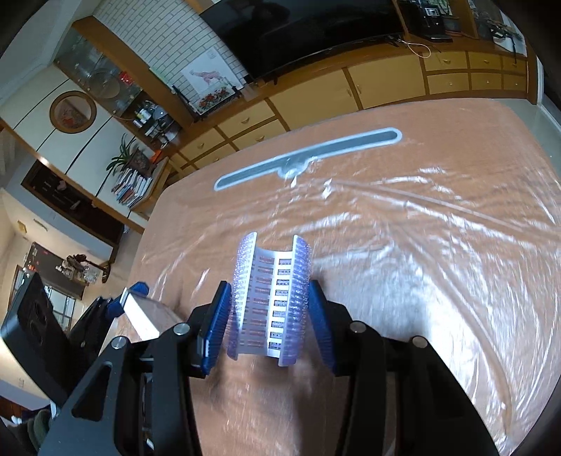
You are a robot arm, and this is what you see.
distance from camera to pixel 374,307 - 13.3 centimeters
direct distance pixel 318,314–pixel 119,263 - 324.6 centimeters
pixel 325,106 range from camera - 125.8 centimeters
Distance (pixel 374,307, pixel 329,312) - 7.0 centimeters
